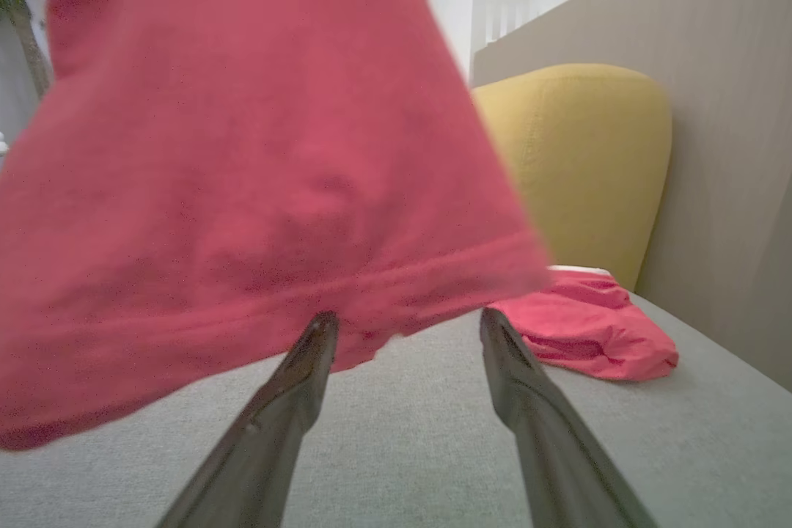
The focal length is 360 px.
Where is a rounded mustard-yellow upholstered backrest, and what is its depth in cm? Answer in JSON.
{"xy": [577, 116], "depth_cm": 57.2}
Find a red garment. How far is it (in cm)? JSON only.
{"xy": [590, 334], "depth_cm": 30.8}
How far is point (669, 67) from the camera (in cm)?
63.7
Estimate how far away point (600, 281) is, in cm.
40.1
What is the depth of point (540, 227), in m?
0.64
